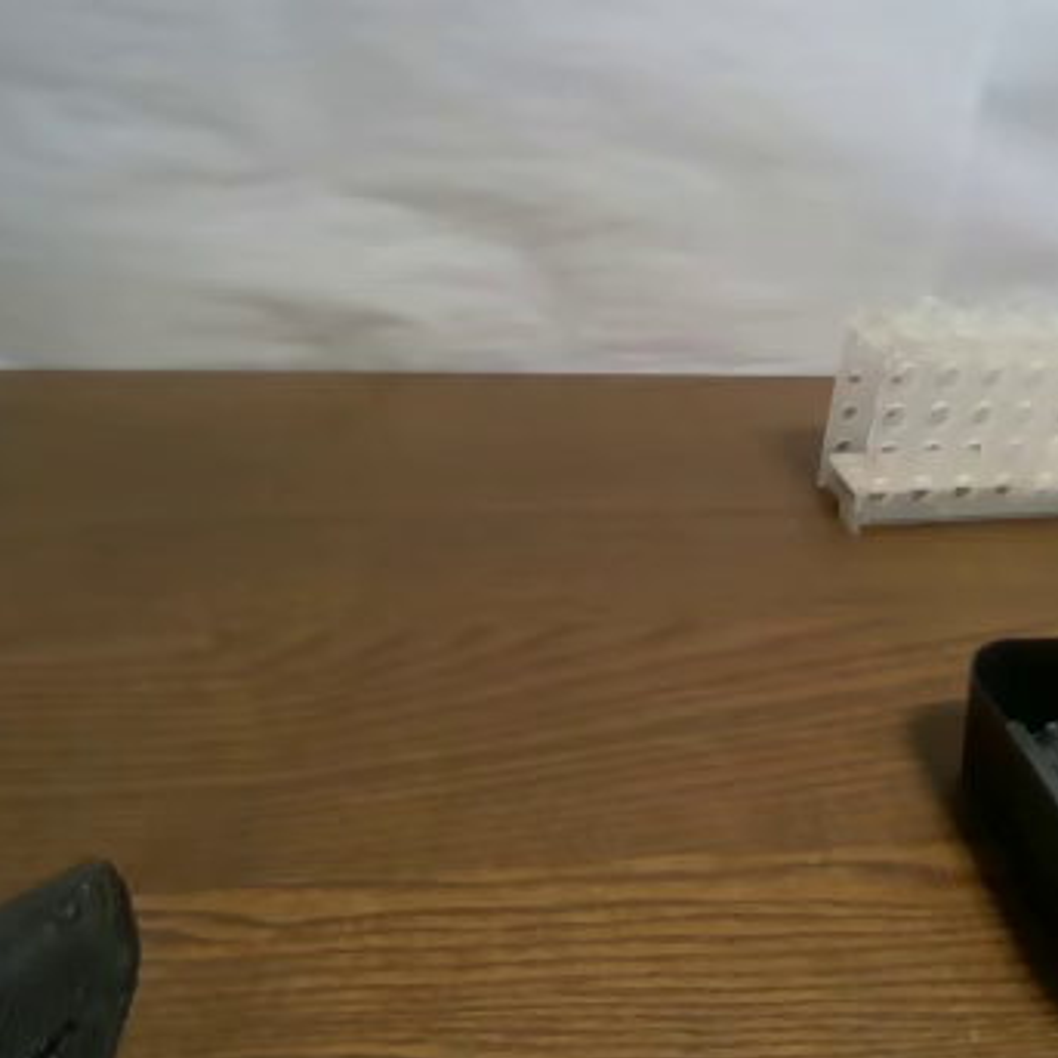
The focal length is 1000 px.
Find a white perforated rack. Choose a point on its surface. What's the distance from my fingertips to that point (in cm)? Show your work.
Where the fingertips would meet: at (618, 926), depth ≈ 9.7 cm
White perforated rack: at (1016, 414), depth ≈ 45.8 cm
Ahead = object depth - fingertip depth = 45.8 - 9.7 = 36.1 cm
Right of the fingertips ≈ 18.3 cm
Down from the fingertips ≈ -10.2 cm
Straight-line distance = sqrt(ahead^2 + right^2 + down^2) = sqrt(36.1^2 + 18.3^2 + (-10.2)^2) = 41.7 cm
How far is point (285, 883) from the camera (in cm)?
29.1
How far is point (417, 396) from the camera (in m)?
0.579
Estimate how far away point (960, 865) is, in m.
0.312
